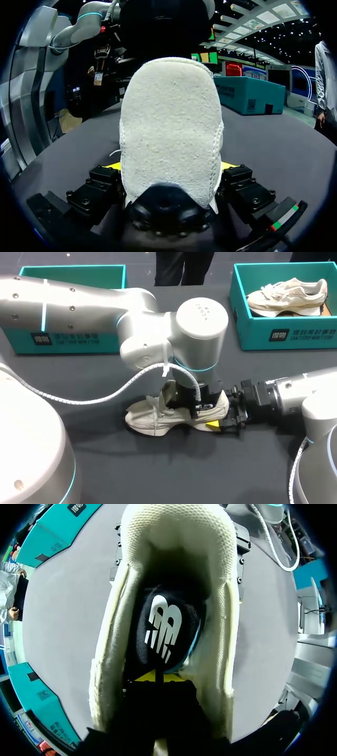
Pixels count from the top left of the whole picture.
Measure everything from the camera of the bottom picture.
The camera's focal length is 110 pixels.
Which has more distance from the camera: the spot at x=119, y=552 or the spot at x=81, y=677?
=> The spot at x=81, y=677.
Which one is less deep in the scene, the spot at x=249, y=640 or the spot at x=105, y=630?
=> The spot at x=105, y=630.
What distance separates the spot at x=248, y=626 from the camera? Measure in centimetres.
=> 13.1 cm.
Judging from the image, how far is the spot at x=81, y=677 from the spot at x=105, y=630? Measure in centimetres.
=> 17.5 cm.
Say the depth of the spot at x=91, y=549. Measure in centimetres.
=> 13.6 cm.
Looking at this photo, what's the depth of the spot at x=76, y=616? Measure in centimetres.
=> 14.2 cm.
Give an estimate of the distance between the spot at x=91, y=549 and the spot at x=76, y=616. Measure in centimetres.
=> 13.0 cm.
